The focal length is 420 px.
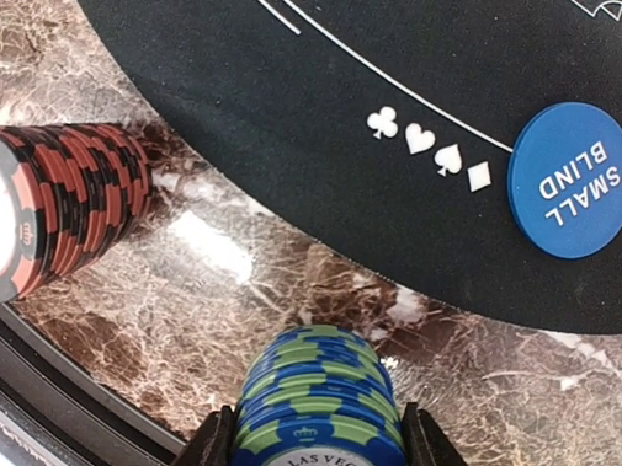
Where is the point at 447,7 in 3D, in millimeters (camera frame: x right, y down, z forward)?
(40, -66, 107)

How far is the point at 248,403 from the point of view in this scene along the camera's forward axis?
8.9 centimetres

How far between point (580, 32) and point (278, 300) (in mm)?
130

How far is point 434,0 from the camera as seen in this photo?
10.7 centimetres

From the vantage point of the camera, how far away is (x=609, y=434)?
0.443ft

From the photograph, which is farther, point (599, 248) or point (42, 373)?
point (42, 373)

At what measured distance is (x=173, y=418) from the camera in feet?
0.461

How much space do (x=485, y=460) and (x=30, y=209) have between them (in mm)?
169

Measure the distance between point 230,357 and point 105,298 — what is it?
0.048 metres

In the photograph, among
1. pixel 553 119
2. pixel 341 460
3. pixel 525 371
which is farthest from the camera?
pixel 525 371

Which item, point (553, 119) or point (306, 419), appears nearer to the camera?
point (306, 419)

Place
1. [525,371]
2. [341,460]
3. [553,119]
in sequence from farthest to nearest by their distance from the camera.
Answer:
1. [525,371]
2. [553,119]
3. [341,460]

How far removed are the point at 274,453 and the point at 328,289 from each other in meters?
0.059

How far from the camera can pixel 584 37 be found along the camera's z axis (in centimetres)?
10.5

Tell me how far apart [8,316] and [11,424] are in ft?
0.189

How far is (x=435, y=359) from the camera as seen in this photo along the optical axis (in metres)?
0.130

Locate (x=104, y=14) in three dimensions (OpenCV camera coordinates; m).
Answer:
(-0.067, -0.070, 0.112)

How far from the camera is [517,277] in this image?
12.1cm

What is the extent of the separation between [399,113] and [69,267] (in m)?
0.096

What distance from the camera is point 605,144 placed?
108 millimetres

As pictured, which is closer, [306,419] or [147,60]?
[306,419]

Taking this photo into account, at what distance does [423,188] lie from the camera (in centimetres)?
11.8

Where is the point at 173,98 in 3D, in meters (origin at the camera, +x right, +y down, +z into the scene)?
(-0.041, -0.039, 0.116)
